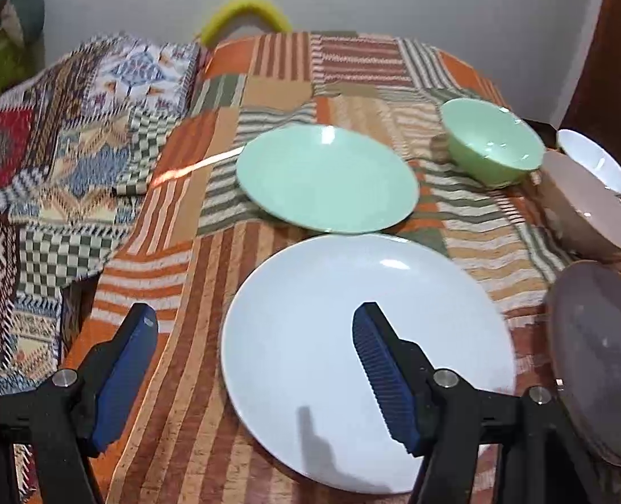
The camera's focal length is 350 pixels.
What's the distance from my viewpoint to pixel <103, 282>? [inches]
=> 11.2
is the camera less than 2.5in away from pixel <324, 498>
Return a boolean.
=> false
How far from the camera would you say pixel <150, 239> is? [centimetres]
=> 33.7
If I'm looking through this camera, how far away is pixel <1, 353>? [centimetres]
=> 31.0
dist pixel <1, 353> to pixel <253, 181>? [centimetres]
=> 40.2
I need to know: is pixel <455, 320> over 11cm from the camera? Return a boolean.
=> true
